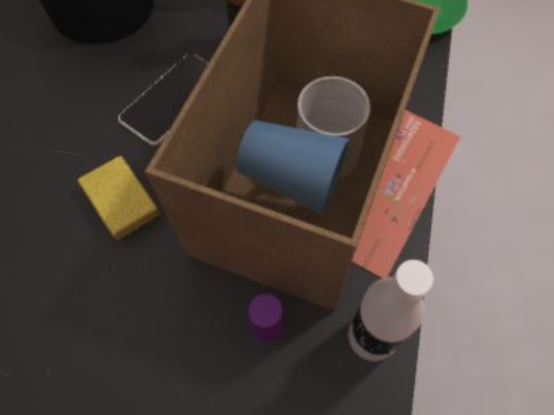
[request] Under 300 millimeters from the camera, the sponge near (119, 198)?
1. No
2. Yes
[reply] 1. No
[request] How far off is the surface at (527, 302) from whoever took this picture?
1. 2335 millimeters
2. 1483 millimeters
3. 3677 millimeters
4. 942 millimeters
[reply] 2. 1483 millimeters
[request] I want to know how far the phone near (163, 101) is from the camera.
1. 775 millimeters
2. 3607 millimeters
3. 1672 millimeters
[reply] 1. 775 millimeters
